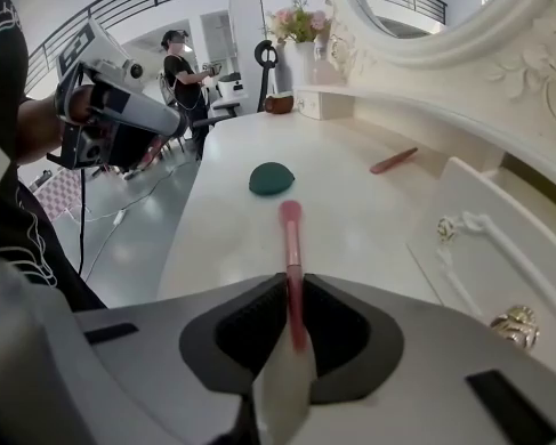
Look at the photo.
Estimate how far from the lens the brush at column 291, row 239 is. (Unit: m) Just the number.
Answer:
0.139
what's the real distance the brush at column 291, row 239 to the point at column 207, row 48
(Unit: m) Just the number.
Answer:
3.705
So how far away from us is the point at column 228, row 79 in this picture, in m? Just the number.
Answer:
2.065
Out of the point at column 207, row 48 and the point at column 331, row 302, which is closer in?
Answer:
point at column 331, row 302
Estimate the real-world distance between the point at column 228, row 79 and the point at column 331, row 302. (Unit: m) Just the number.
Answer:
3.071
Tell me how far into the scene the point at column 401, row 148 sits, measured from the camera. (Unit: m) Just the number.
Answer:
0.228
